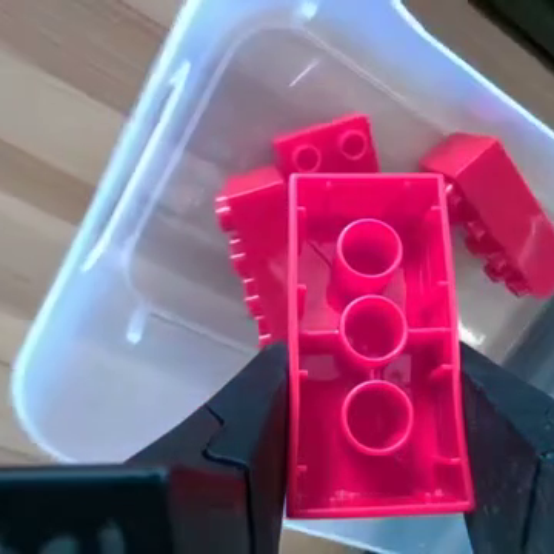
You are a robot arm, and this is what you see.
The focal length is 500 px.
> Planning a pinch grasp on the glossy red plastic block at (377,462): how wide is it? Answer in mm. A rough figure will do. Answer in a sentence.
It measures about 31 mm.
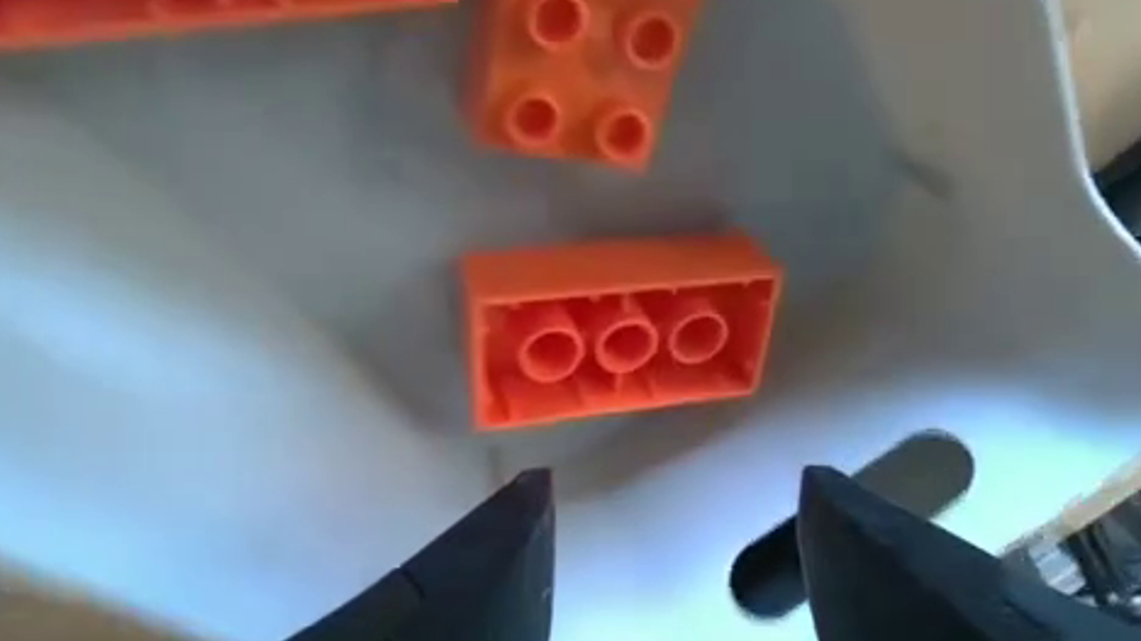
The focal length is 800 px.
> Planning a pinch grasp on the orange block at (613,325): how wide is it? Answer in mm. A rough figure will do. Answer in a sentence.
It measures about 36 mm.
